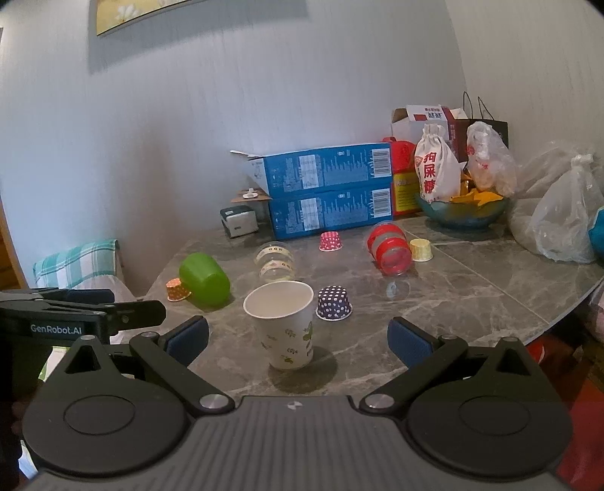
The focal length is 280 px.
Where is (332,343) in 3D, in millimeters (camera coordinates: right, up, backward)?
(39, -105, -315)

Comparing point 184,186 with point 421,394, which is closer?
point 421,394

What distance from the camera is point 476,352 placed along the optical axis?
76 mm

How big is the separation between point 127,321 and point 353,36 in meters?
1.031

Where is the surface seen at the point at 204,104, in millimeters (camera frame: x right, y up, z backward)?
(-298, 467, -766)

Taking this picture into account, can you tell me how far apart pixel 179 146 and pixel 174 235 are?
299mm

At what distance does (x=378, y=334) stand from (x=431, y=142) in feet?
1.590

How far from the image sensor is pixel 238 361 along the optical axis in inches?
12.12

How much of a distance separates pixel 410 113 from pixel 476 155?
1.197ft

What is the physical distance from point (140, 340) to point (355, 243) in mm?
548

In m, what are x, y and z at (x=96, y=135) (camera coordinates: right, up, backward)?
(-0.699, 0.407, -0.721)

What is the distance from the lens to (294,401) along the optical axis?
5.8cm

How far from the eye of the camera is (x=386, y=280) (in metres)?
0.429

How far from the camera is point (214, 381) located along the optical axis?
279 millimetres

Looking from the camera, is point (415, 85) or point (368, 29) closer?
point (368, 29)

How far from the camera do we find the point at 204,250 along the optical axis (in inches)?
28.17

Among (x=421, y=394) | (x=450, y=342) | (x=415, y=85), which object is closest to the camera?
(x=421, y=394)

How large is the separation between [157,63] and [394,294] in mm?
956

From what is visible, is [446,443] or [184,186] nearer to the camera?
[446,443]

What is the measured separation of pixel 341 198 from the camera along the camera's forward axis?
2.186 feet

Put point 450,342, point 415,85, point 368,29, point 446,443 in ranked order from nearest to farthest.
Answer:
point 446,443 < point 450,342 < point 368,29 < point 415,85

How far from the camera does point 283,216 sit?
66.7 cm

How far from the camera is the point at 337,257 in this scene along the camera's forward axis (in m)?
0.544
